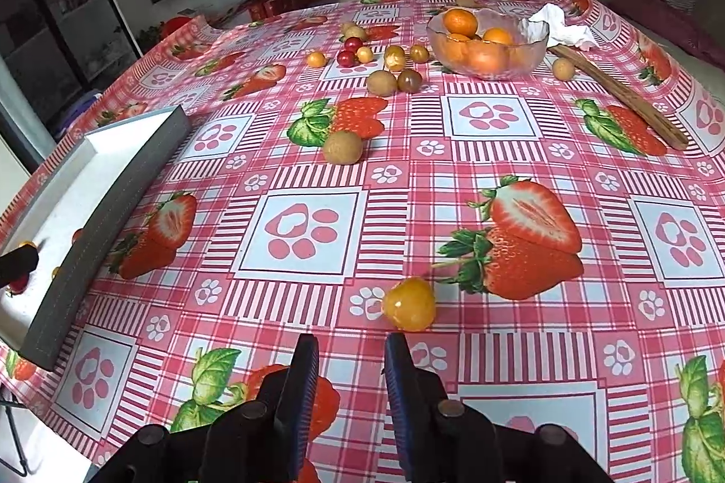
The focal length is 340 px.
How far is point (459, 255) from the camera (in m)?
0.17
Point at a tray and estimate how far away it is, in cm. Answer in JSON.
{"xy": [107, 213], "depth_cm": 23.5}
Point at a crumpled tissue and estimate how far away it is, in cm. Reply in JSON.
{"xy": [562, 26], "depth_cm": 27.8}
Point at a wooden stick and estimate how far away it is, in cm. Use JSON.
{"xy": [620, 96], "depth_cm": 22.4}
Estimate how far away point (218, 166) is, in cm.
27.2
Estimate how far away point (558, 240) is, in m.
0.16
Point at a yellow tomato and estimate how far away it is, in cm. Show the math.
Position in the image: (409, 305)
Endpoints: (382, 304), (436, 304)
Size in the image = 436 - 382 = 54 px
Actual size: about 2.4 cm
Depth = focal length * actual size / size in the image = 340 * 2.4 / 54 = 15.1 cm
